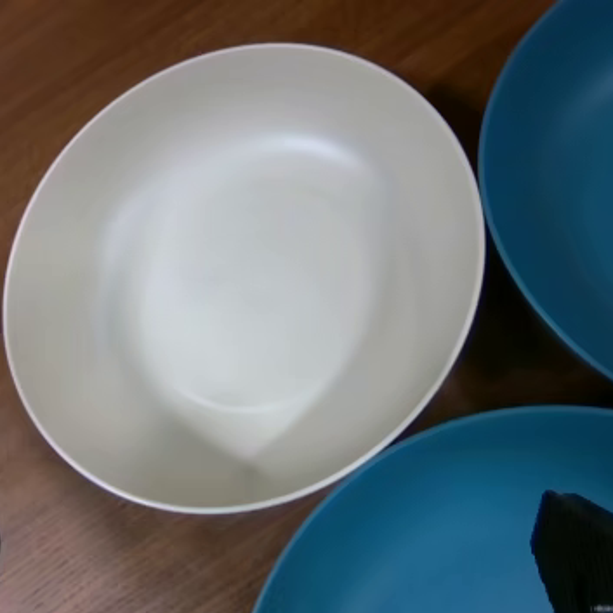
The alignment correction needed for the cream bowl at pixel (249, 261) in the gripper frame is 1.6 centimeters left and 2.1 centimeters down.
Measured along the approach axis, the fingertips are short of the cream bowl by 18.9 centimeters.
